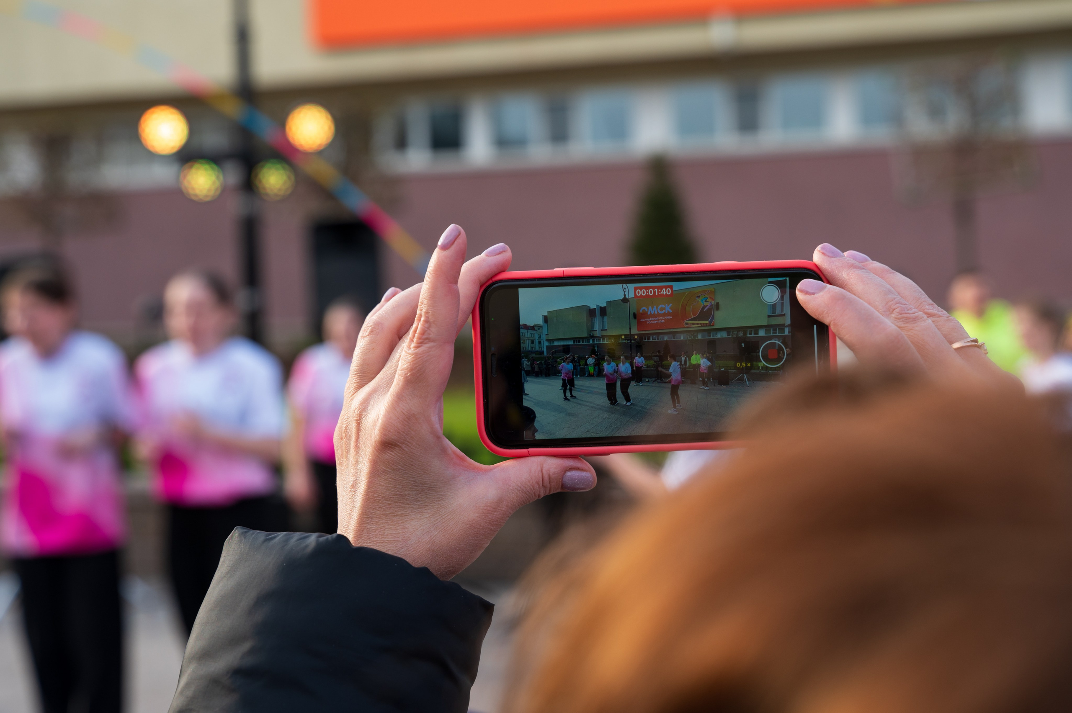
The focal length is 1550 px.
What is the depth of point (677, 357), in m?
0.654
